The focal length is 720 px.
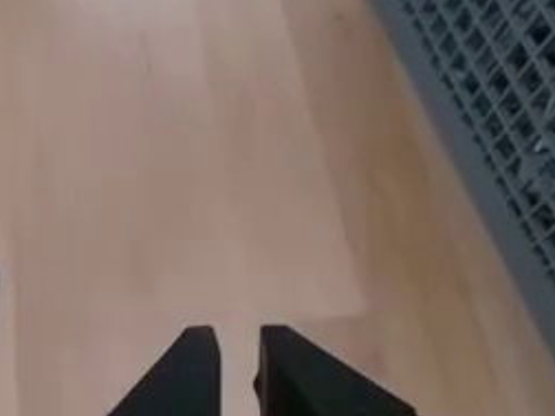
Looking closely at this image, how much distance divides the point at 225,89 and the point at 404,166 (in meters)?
0.09

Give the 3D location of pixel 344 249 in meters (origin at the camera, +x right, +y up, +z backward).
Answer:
(0.027, -0.018, -0.313)

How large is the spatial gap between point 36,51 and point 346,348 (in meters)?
0.20

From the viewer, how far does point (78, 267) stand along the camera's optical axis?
0.28 meters

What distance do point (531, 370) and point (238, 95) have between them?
0.17 meters

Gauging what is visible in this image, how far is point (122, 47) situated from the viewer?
34.3 centimetres

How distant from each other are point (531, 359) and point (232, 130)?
0.523 ft

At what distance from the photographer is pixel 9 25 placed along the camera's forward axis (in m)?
0.33

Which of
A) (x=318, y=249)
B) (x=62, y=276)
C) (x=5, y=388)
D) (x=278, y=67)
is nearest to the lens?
(x=5, y=388)

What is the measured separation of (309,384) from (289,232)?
22.6cm

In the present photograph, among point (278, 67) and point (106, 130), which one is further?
point (278, 67)

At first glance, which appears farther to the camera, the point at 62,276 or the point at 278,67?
the point at 278,67

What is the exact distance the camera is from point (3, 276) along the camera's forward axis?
0.873ft

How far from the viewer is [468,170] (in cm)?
34.4

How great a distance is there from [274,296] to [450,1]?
0.517 ft

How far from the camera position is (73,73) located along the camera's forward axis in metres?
0.33

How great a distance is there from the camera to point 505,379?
300 mm

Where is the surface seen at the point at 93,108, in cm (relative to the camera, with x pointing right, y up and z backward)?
(-8.3, 4.5, -31.9)

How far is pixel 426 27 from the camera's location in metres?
0.36

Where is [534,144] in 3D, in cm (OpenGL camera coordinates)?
(10.0, 2.5, -30.4)

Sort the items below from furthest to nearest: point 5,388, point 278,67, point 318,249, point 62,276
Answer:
point 278,67, point 318,249, point 62,276, point 5,388

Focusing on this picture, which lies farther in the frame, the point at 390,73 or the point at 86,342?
the point at 390,73

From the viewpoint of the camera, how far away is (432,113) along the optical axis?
0.36m
